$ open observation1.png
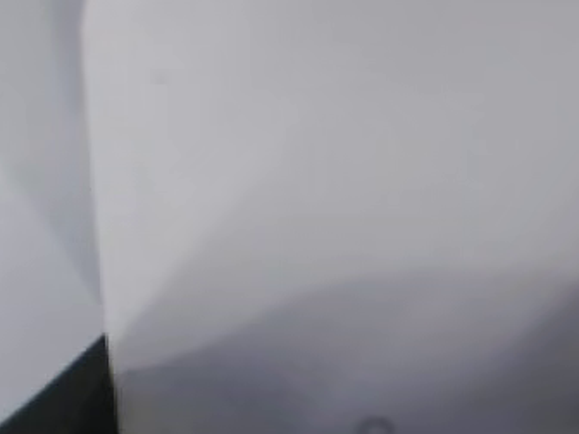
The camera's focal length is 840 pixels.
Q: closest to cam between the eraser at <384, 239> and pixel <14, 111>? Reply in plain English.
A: Between pixel <14, 111> and the eraser at <384, 239>, the nearer to the camera turns out to be the eraser at <384, 239>.
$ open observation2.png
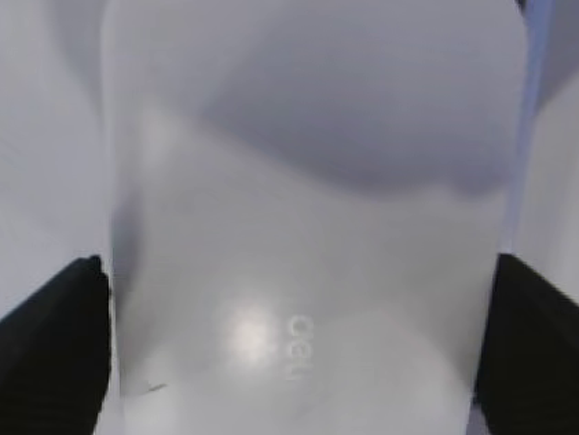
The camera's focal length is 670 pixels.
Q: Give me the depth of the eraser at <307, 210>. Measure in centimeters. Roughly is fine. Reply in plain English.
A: Measured from the camera, the eraser at <307, 210> is 11 cm away.
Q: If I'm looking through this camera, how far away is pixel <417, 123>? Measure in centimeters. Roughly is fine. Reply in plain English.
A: Pixel <417, 123> appears at a camera distance of 10 cm.
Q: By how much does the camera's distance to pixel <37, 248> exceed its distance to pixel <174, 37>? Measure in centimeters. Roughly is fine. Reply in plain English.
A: The camera's distance to pixel <37, 248> is greater than its distance to pixel <174, 37> by 6 cm.
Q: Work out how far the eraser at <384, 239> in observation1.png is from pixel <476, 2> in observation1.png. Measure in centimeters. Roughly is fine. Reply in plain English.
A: The distance separating the eraser at <384, 239> in observation1.png and pixel <476, 2> in observation1.png is roughly 3 cm.
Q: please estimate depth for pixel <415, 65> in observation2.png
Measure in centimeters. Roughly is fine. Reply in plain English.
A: Pixel <415, 65> in observation2.png sits 10 cm from the camera.
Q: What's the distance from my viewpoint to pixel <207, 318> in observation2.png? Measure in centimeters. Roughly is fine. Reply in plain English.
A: Pixel <207, 318> in observation2.png has a depth from the camera of 11 cm.
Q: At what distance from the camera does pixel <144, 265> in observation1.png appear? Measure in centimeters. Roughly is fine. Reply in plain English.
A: The estimated depth of pixel <144, 265> in observation1.png from the camera is 9 cm.
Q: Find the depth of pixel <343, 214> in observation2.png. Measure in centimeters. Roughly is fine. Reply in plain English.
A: Measured from the camera, pixel <343, 214> in observation2.png is 11 cm away.
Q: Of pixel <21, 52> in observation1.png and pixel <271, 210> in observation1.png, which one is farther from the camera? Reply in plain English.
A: In terms of distance to the camera, between pixel <271, 210> in observation1.png and pixel <21, 52> in observation1.png the larger belongs to pixel <21, 52> in observation1.png.
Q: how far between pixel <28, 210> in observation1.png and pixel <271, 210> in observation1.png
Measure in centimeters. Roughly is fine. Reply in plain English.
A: The distance from pixel <28, 210> in observation1.png to pixel <271, 210> in observation1.png is 6 cm.
